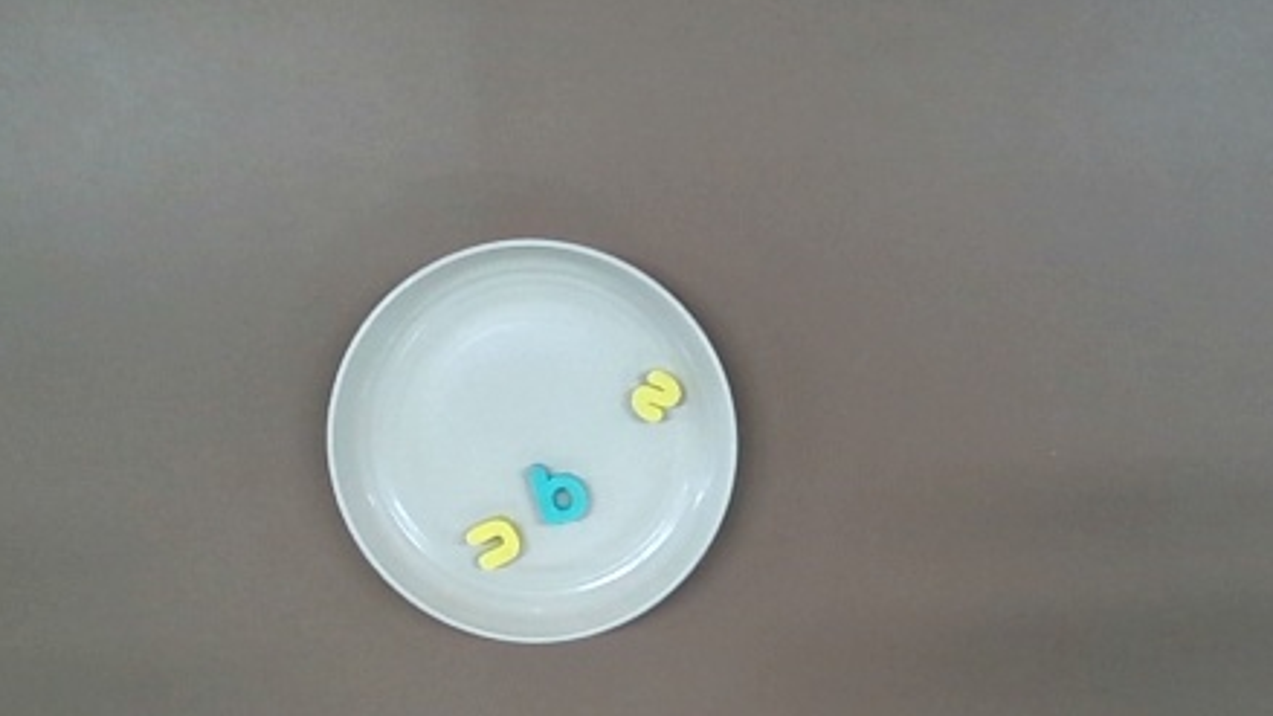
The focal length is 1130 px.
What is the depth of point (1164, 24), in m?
0.53
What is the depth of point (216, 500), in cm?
57.5
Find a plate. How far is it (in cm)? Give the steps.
Pixel: (532, 404)
Edge pixels: (329, 442), (735, 442)
Span in pixels = 735 - 329 = 406 px
Real span ~ 19.7 cm
Distance from the camera = focal length * real span / span in pixels = 1130 * 19.7 / 406 = 54.8 cm
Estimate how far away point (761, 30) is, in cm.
52.9
